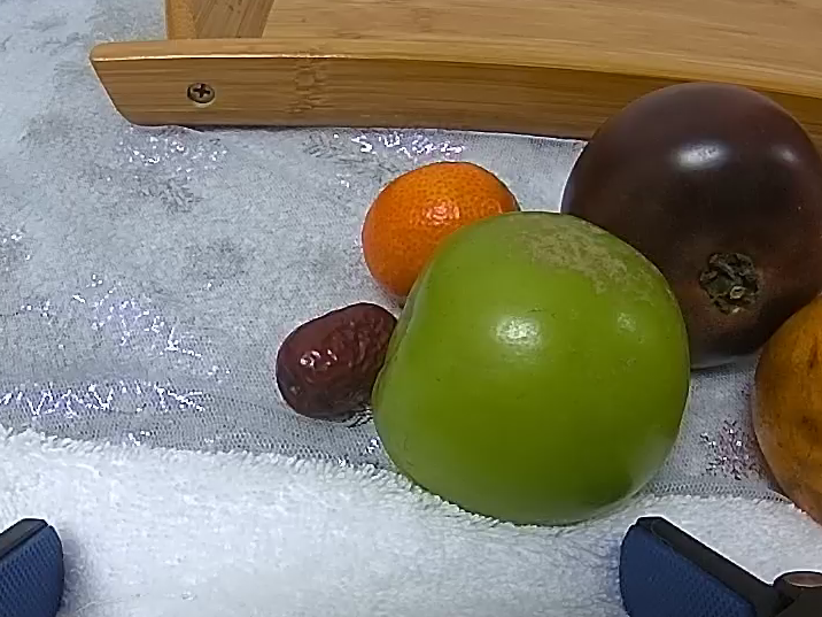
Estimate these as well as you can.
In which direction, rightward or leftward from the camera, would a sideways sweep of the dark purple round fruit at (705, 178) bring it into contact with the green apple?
leftward
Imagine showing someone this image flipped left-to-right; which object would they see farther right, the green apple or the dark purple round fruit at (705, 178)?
the green apple
